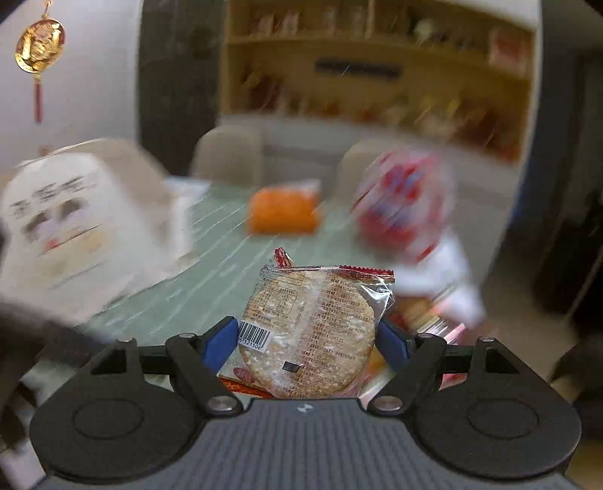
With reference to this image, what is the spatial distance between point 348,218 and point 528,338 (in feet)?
5.439

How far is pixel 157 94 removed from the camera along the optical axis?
1566mm

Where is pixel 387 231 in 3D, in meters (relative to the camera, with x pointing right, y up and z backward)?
(0.165, 0.051, -0.555)

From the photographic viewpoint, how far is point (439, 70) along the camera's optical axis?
1.148 metres

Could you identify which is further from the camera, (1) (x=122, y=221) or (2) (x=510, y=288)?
(2) (x=510, y=288)

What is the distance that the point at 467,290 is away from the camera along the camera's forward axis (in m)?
0.486

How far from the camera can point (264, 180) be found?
153.8 centimetres

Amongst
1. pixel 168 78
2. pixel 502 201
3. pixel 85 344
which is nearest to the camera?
pixel 85 344

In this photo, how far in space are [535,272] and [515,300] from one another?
0.717m

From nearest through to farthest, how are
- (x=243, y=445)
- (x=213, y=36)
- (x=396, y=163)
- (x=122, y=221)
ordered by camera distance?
(x=243, y=445) < (x=122, y=221) < (x=396, y=163) < (x=213, y=36)

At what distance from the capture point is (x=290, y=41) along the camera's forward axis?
1309 millimetres

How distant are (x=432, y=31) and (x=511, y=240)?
2571 millimetres

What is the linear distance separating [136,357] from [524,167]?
1.529 metres

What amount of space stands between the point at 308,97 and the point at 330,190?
61.2 centimetres

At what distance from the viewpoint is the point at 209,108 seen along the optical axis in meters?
1.525

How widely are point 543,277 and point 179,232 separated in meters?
2.421

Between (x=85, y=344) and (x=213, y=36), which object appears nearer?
(x=85, y=344)

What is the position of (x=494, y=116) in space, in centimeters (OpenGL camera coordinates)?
(102.8, 76.5, -113.3)

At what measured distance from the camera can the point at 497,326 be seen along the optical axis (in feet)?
4.856

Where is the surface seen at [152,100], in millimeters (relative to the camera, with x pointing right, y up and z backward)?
(-1125, 1144, -1598)

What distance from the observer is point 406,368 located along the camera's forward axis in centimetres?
7.2

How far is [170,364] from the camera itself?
0.078 m

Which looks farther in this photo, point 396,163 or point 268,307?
point 396,163
